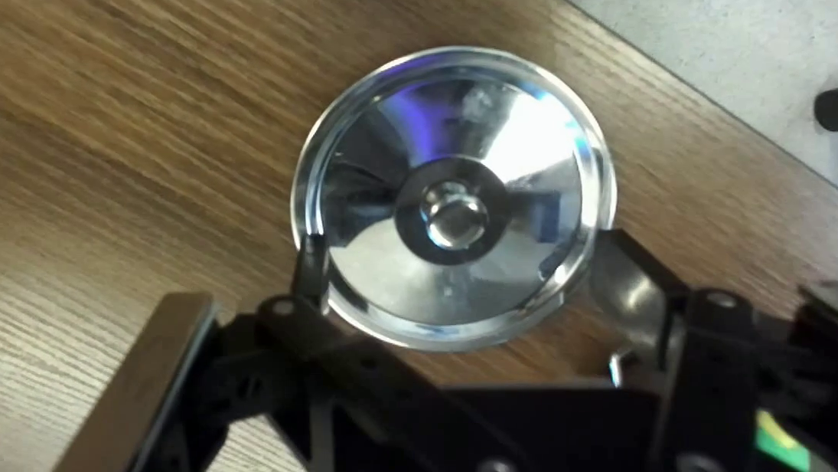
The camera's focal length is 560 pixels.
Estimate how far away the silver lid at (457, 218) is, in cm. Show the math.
Actual size ≈ 9.4 cm
Edges: (416, 53), (489, 344)
Size in the image = sqrt((489 - 416)^2 + (344 - 53)^2) = 300 px
Depth = focal length * actual size / size in the image = 560 * 9.4 / 300 = 17.5 cm
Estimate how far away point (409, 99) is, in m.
0.159
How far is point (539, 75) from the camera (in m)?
0.157
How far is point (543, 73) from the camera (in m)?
0.158
